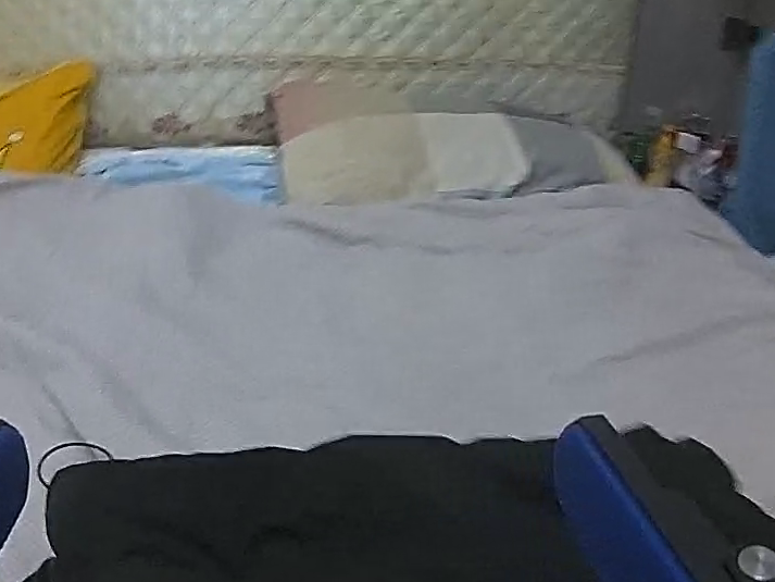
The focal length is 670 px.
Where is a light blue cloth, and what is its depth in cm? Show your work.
Position in the image: (183, 161)
Opposite edges: (78, 174), (279, 174)
Apparent size = 279 - 78 = 201 px
Real size ≈ 34.2 cm
Depth = focal length * real size / apparent size = 670 * 34.2 / 201 = 114.0 cm
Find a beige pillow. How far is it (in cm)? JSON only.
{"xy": [400, 158], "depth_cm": 105.7}
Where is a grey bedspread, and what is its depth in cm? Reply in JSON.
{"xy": [196, 320], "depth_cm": 73.3}
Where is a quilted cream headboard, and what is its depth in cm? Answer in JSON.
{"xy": [228, 16], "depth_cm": 119.7}
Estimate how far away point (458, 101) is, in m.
1.30
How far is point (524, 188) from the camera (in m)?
1.04
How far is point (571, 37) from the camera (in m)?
1.27
